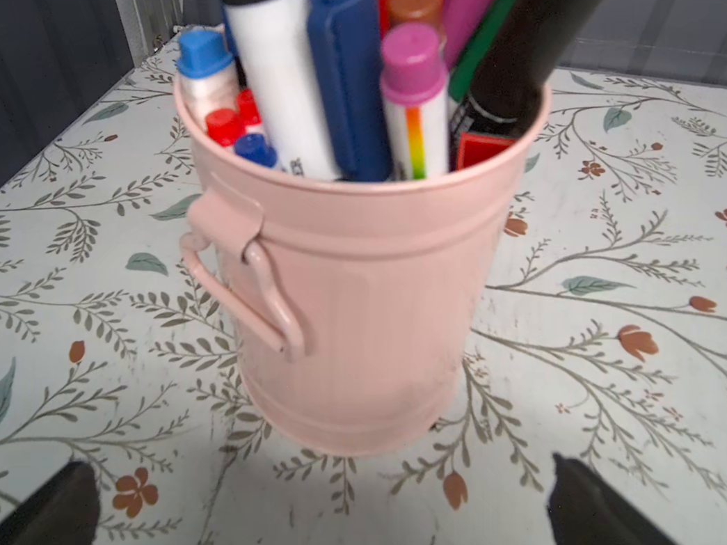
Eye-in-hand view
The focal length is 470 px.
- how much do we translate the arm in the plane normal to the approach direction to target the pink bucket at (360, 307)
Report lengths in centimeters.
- The offset is 0.9cm to the right and 2.2cm up.
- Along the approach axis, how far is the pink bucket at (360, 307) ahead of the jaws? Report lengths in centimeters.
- Looks like 2.5cm.
